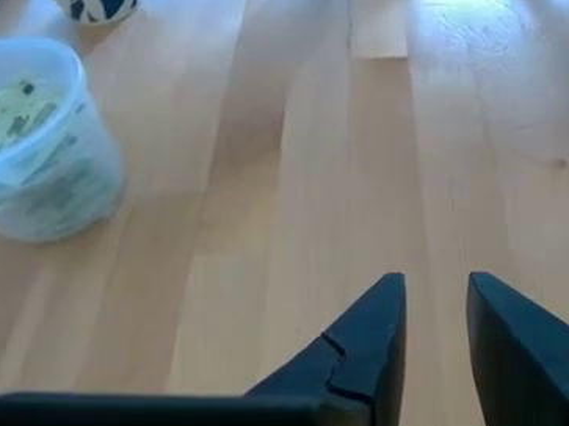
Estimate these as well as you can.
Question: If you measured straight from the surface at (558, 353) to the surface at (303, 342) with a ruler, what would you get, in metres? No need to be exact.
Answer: About 0.21 metres

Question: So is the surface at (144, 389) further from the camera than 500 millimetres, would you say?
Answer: Nope

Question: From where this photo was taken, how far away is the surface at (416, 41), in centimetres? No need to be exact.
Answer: About 40 centimetres

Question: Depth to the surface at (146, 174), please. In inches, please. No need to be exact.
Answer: About 14 inches

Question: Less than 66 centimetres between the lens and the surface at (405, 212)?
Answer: Yep

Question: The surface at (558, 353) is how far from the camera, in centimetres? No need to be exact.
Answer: About 6 centimetres

